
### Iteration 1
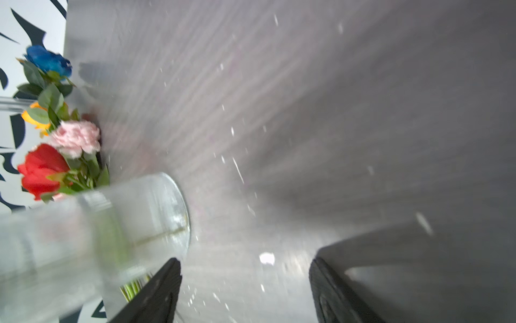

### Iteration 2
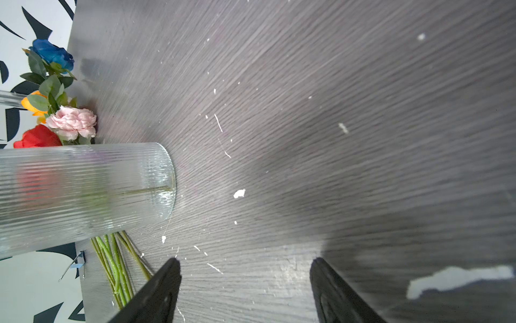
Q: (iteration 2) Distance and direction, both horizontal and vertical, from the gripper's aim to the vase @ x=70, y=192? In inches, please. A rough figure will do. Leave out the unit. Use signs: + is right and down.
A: -5, 0
